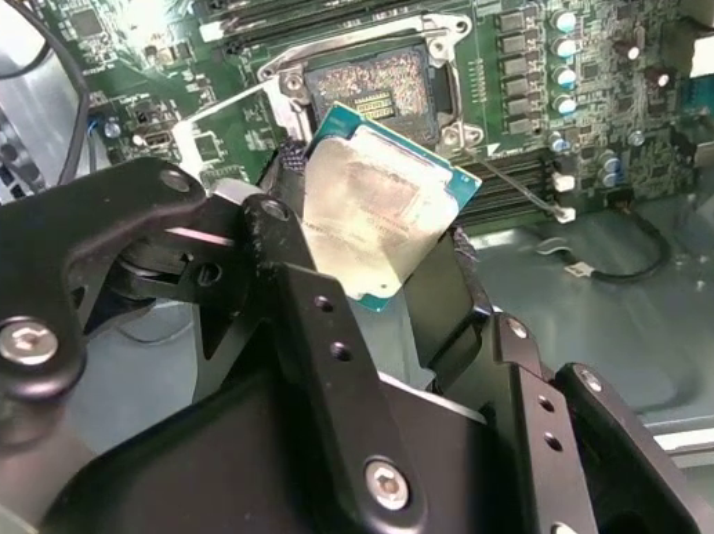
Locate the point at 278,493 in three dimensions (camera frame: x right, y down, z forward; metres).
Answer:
(-0.009, 0.026, 0.063)

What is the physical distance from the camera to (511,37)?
0.821 feet

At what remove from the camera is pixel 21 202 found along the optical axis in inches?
3.01

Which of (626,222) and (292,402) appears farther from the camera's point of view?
(626,222)

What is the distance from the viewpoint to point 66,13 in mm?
241

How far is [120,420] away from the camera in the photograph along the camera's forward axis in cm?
27.2

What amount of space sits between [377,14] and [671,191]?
190 millimetres

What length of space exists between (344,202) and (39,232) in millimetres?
82

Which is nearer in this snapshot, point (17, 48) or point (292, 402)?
point (292, 402)

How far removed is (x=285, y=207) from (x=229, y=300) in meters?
0.023

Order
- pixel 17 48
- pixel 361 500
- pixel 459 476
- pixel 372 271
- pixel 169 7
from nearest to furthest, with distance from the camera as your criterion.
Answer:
1. pixel 361 500
2. pixel 459 476
3. pixel 372 271
4. pixel 169 7
5. pixel 17 48

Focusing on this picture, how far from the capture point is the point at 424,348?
137 mm

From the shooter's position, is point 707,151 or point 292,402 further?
point 707,151

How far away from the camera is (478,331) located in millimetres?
124

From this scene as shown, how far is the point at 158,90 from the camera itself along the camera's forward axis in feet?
0.868

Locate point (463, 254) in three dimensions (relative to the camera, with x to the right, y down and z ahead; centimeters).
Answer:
(2.8, -0.3, 14.6)

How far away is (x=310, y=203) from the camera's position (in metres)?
0.143

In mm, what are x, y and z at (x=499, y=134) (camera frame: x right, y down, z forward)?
(73, -68, 284)

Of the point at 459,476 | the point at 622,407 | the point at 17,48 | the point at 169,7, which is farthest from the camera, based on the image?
the point at 17,48

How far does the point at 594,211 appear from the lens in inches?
12.38

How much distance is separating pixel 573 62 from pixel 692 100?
0.064m

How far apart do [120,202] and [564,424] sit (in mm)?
82

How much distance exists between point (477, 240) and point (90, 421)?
0.232 meters
